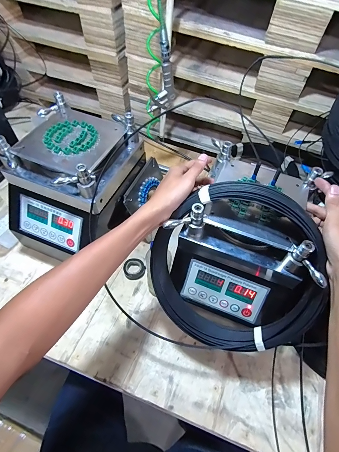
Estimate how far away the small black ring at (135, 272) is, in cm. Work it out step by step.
Opposite edges: (122, 269), (145, 269)
Physical size ≈ 5.9 cm
Apparent size = 145 − 122 = 23 px
Focal length ≈ 260 px
Depth = focal length × physical size / apparent size = 260 × 5.9 / 23 = 66.7 cm
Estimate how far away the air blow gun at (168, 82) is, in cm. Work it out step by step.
Opposite edges: (164, 27), (151, 112)
Physical size ≈ 21.1 cm
Apparent size = √((164 − 151)² + (112 − 27)²) = 86 px
Depth = focal length × physical size / apparent size = 260 × 21.1 / 86 = 63.8 cm
